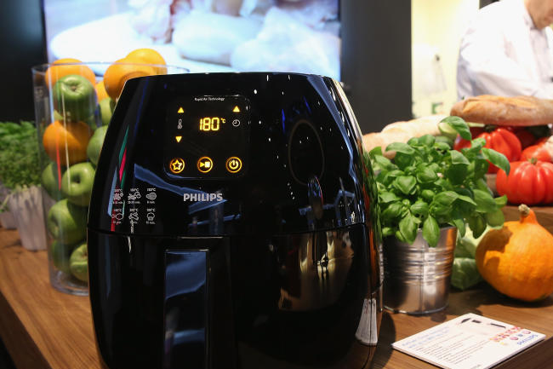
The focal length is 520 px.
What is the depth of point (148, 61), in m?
0.674
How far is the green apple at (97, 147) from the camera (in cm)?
65.7
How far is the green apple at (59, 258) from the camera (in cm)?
70.0
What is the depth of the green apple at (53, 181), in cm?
71.0
